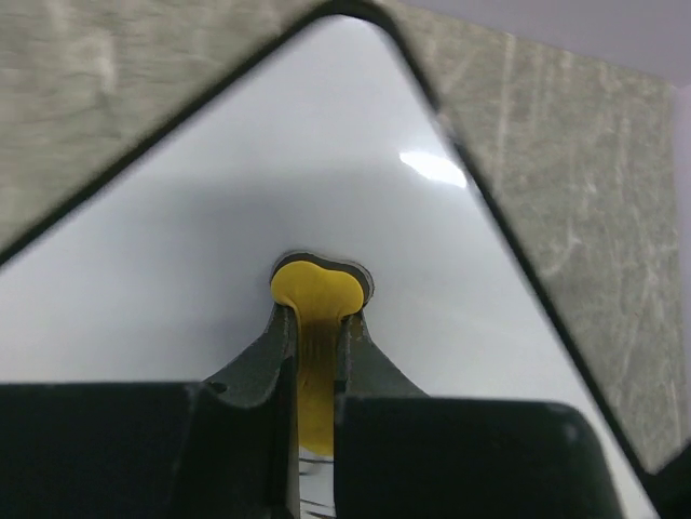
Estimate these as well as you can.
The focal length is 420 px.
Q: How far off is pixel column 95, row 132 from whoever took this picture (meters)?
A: approximately 0.209 meters
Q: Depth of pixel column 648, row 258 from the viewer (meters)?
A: approximately 0.513 meters
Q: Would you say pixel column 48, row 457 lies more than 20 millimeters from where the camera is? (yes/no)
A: yes
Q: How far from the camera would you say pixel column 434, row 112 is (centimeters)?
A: approximately 33.0 centimeters
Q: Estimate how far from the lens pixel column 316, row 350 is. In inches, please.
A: approximately 4.9 inches
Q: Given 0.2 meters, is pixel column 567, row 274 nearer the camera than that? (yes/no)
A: no
